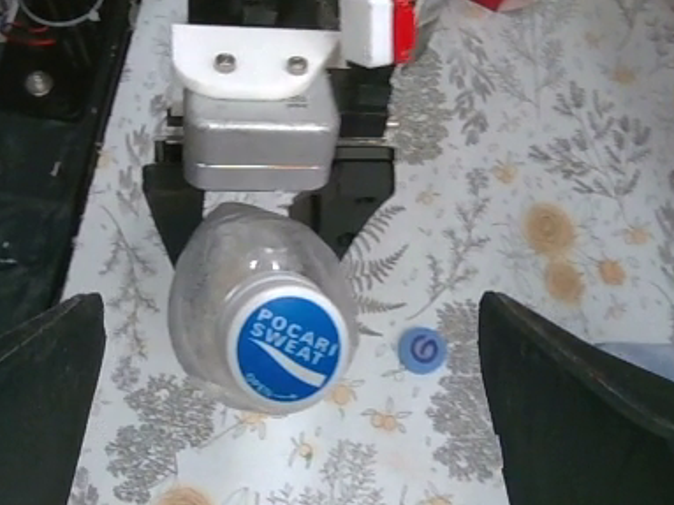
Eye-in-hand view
In which direction, leftward or rightward from the camera, would a sideways sweep of the bottle seen at (263,321) bring it into contact with the blue cap seen at (423,347)? -> Rightward.
Should a gripper that must stay clear of the bottle seen at (263,321) avoid moving right from the blue cap seen at (423,347), as seen by the camera? -> No.
